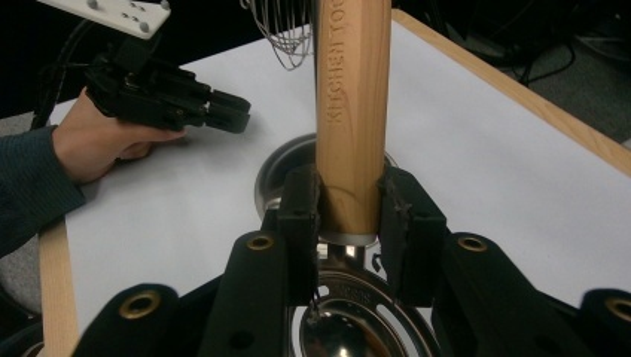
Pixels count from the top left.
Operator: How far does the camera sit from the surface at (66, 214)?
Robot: about 317 mm
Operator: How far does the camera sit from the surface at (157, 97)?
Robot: about 282 mm
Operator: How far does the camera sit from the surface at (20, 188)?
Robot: about 285 mm
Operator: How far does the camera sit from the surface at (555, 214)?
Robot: about 296 mm
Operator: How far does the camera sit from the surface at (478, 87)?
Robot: about 405 mm
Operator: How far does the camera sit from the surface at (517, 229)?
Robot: about 288 mm
